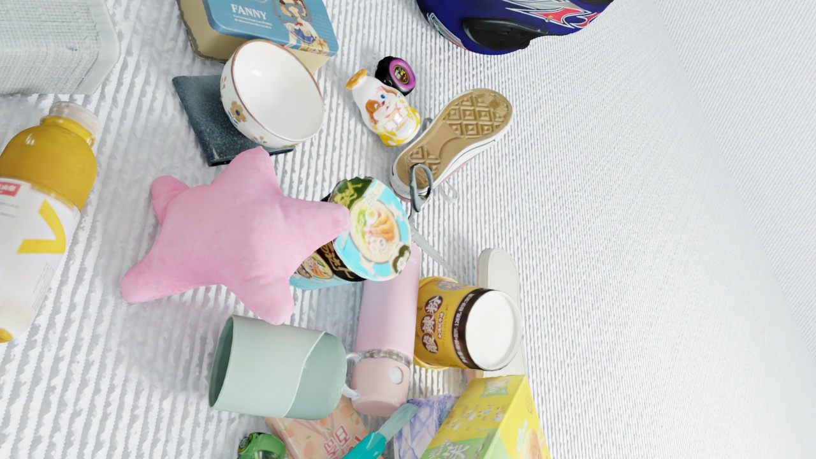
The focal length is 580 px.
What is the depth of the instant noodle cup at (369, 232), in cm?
61.2
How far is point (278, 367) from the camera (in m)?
0.500
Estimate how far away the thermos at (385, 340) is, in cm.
65.4
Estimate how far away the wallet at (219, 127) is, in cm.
63.3
